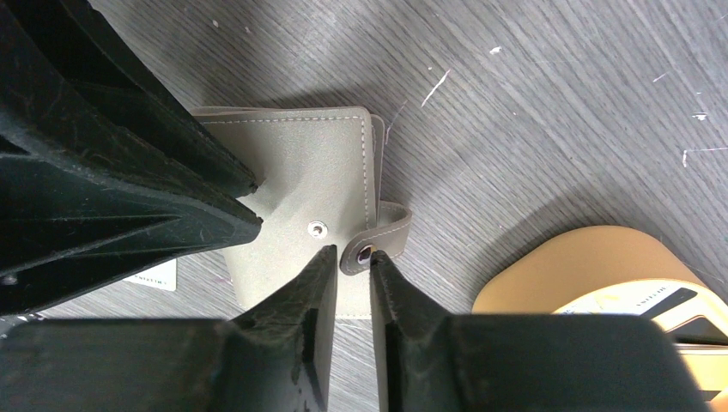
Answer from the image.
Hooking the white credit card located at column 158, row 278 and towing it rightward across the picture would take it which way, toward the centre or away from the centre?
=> toward the centre
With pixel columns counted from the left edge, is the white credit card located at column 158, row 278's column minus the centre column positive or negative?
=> negative
